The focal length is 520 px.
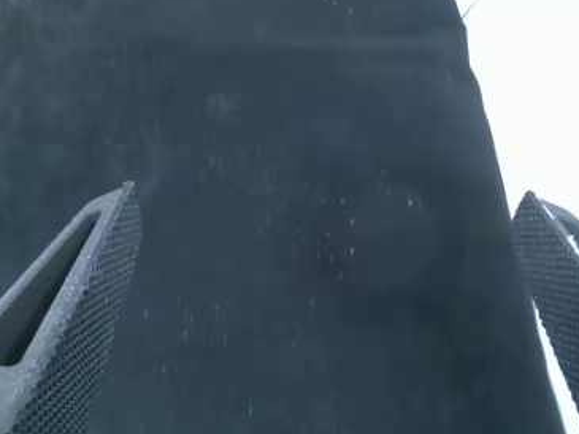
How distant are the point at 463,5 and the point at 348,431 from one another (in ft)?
1.128

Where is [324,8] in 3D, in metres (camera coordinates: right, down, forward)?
(0.026, -0.157, 0.393)

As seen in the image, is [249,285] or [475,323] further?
[475,323]

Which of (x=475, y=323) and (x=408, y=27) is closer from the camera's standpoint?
(x=475, y=323)

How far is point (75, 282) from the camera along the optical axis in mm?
97

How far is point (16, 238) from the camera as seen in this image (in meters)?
0.289

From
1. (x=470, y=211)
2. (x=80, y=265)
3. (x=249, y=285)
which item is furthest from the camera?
(x=470, y=211)

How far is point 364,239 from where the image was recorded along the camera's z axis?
1.085 feet

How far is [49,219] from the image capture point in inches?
11.65

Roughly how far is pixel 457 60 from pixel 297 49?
129mm

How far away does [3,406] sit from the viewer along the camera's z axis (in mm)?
72

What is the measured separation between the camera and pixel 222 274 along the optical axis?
1.001ft

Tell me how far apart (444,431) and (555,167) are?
0.693 feet

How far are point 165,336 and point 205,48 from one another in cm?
19.8

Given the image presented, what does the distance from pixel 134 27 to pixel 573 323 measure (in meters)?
0.334

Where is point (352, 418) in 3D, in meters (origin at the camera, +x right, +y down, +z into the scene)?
(0.036, 0.116, 0.292)

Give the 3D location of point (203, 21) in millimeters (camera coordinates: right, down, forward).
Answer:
(-60, -138, 366)

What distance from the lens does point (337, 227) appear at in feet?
1.083

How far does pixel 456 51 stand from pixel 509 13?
0.240 ft

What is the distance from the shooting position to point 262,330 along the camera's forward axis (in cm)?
29.8

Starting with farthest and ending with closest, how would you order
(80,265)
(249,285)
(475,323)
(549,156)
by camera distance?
(549,156)
(475,323)
(249,285)
(80,265)

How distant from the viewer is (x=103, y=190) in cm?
30.8

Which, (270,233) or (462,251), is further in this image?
(462,251)
